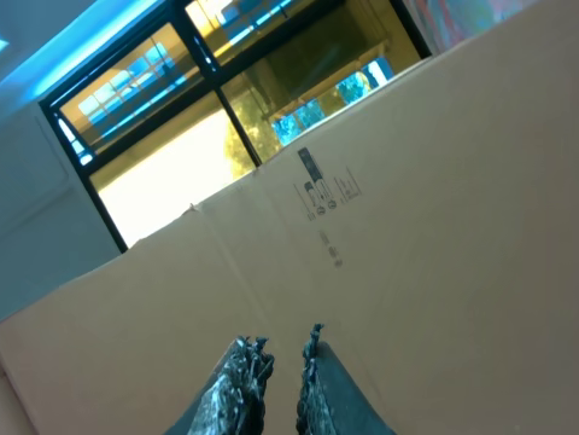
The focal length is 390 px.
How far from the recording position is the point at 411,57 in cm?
271.9

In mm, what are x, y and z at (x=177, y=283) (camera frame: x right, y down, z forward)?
(-236, 139, 826)

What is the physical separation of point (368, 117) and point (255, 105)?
92.88 inches

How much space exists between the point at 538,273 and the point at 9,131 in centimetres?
371.1

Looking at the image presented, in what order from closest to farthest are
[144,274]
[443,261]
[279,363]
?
[443,261], [279,363], [144,274]

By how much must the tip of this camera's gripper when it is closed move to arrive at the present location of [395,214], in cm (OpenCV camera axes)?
(19.0, -4.0, 60.9)

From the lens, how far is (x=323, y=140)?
72.0cm

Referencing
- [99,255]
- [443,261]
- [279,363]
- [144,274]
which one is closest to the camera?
[443,261]

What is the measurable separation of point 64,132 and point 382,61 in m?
2.52

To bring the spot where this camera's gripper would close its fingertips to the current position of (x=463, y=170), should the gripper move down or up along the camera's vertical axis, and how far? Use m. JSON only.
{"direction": "up", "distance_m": 0.114}

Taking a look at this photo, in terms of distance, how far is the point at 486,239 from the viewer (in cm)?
67.0

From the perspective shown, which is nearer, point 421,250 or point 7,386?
point 421,250

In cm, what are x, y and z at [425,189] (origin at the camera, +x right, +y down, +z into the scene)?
(23.8, -5.0, 68.7)

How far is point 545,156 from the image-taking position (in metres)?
0.63

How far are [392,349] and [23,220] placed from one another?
338.8cm

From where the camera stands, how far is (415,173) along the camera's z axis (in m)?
0.69

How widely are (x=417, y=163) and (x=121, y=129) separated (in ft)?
9.35

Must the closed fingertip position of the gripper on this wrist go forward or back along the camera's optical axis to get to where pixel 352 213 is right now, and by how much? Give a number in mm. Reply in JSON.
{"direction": "forward", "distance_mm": 628}

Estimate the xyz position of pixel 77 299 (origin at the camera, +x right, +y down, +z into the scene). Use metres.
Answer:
(-0.490, 0.188, 0.899)

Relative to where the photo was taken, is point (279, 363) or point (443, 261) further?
point (279, 363)

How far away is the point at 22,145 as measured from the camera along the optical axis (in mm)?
3095

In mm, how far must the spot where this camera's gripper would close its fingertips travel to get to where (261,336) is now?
729

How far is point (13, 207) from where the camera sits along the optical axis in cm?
316.1

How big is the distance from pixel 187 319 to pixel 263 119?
90.62 inches

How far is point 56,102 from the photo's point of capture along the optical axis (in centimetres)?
304.9

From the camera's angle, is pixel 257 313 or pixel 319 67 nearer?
pixel 257 313

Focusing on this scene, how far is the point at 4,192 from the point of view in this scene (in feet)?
10.40
